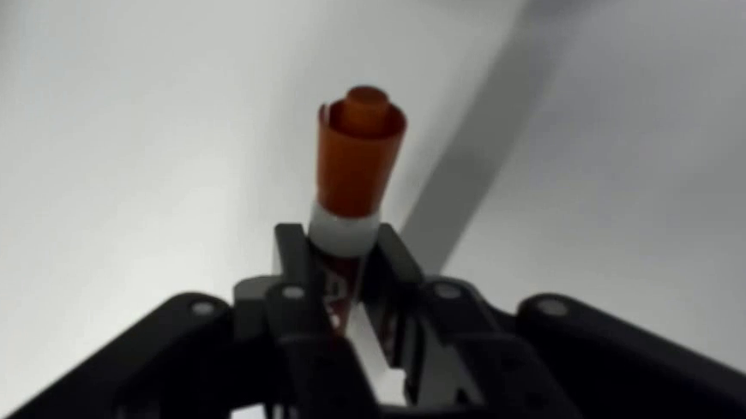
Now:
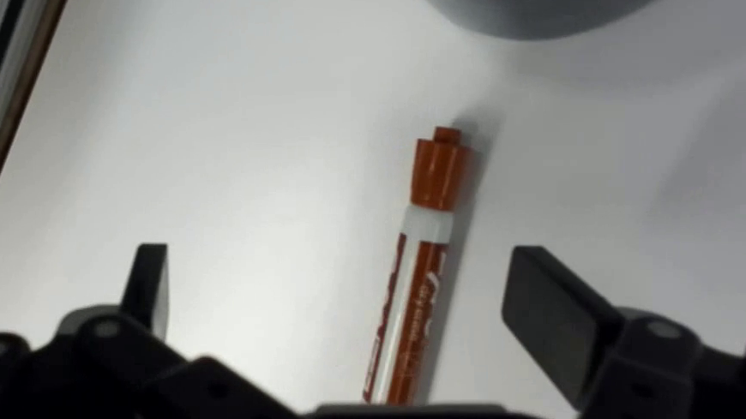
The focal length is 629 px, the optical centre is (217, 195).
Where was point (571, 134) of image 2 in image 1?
[491, 70]
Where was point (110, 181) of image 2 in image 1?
[12, 163]
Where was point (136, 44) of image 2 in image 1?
[31, 11]
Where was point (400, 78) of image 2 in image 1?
[316, 26]
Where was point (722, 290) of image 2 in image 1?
[643, 213]
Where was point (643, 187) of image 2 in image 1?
[563, 118]
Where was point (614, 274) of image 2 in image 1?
[542, 208]
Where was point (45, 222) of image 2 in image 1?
out of view
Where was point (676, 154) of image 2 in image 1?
[591, 82]
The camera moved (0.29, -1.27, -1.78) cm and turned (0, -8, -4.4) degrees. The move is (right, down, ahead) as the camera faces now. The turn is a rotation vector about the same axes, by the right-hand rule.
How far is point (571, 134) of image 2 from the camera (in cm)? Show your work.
Same point in image 1: (491, 70)
Lens distortion: small
With the camera's turn undone = (491, 70) rotated by (0, 8, 4.4) degrees = (613, 87)
Parallax in y = 87 - 134 = -47 px
Pixels from centre = 87 - 195 = -108 px
Depth = (focal length × move down - pixels from centre × move ahead) / parallax = (629 × (-1.27) - (-108) × (-1.78)) / (-47) = (-798.83 - 192.24) / (-47) = -991.07 / (-47) = 21.1 cm
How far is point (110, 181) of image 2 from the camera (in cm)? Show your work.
Same point in image 1: (12, 163)
Lens distortion: small
With the camera's turn undone = (12, 163) rotated by (0, 8, 4.4) degrees = (108, 152)
Parallax in y = 152 - 181 = -29 px
Pixels from centre = 152 - 195 = -43 px
Depth = (focal length × move down - pixels from centre × move ahead) / parallax = (629 × (-1.27) - (-43) × (-1.78)) / (-29) = (-798.83 - 76.54) / (-29) = -875.37 / (-29) = 30.2 cm
